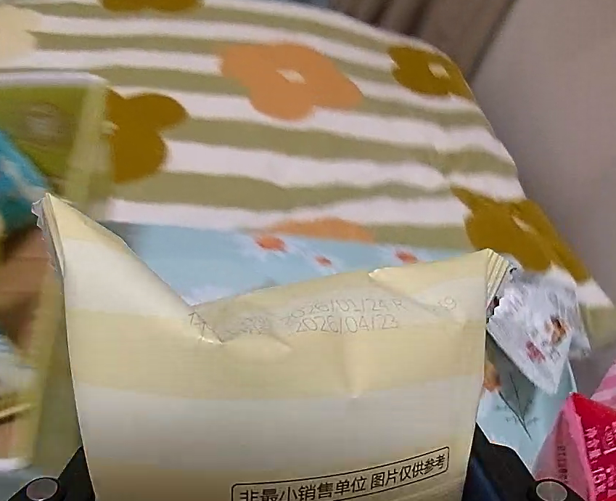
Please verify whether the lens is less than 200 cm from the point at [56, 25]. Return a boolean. true
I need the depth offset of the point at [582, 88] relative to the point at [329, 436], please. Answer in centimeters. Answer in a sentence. The front-to-back separation from the point at [329, 436] back to the point at [582, 88] is 78.4 cm.
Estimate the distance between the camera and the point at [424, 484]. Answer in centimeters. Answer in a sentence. The point at [424, 484] is at a depth of 7.9 cm.
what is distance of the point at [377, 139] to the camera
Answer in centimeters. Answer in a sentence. Relative to the camera, the point at [377, 139] sits at a depth of 83.9 cm.
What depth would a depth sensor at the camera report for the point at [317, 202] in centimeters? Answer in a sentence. In this image, the depth of the point at [317, 202] is roughly 69.0 cm.
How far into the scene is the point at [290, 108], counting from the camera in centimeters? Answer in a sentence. The range from the camera to the point at [290, 108] is 82.7 cm.
